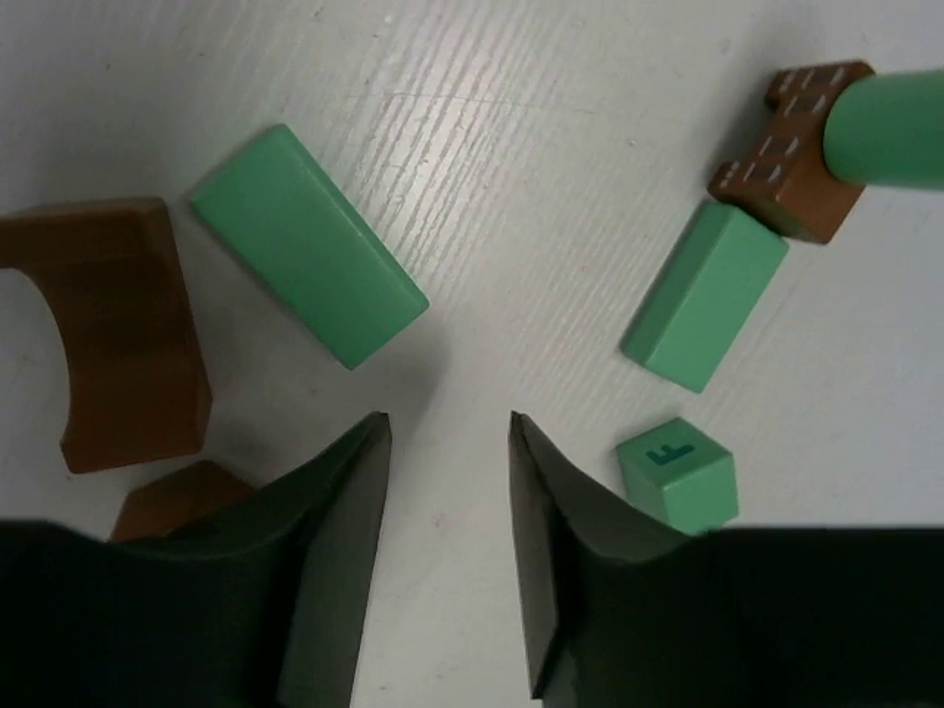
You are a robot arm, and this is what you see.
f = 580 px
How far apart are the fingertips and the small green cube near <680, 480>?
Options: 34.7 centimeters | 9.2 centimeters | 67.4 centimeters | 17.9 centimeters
9.2 centimeters

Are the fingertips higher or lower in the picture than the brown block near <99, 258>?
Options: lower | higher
lower

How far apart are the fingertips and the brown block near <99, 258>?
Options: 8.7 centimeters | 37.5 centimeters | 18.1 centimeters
8.7 centimeters

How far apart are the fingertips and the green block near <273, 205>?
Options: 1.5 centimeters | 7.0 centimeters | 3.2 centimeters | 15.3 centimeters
7.0 centimeters

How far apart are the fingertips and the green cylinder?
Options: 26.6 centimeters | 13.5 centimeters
13.5 centimeters

